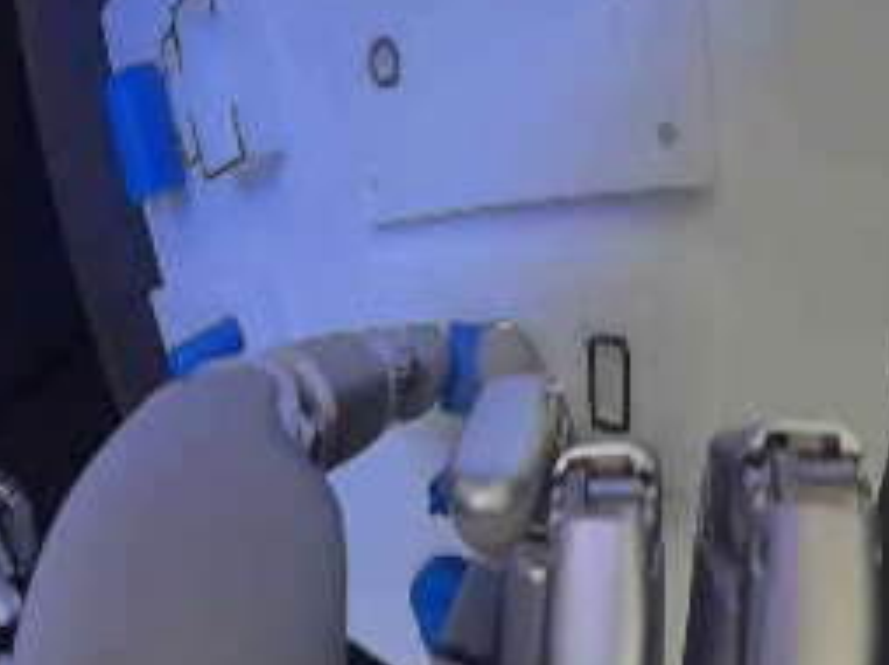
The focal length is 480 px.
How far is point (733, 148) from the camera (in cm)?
8.7
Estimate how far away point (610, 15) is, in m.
0.090
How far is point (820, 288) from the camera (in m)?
0.084
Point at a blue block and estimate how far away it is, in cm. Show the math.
Pixel: (141, 113)
Opposite edges: (129, 69), (157, 192)
Span in pixels = sqrt((157 - 129)^2 + (192 - 69)^2) = 126 px
True span: about 5.5 cm
Depth = focal length * true span / span in pixels = 480 * 5.5 / 126 = 21.0 cm
